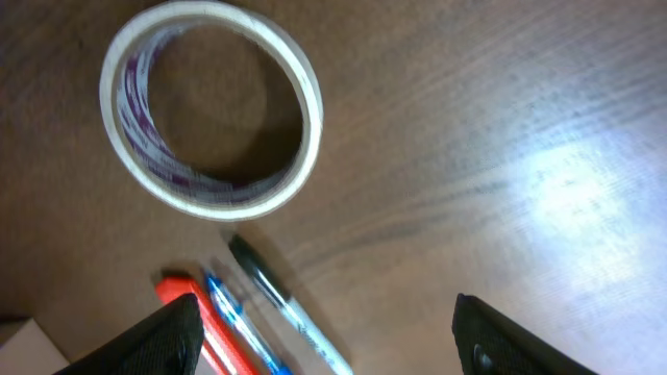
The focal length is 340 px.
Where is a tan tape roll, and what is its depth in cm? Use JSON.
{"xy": [204, 197], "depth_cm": 16.2}
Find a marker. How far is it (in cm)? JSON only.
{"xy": [246, 255], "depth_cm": 19.4}
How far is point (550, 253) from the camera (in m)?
0.20
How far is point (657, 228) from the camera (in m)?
0.19
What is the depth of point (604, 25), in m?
0.14
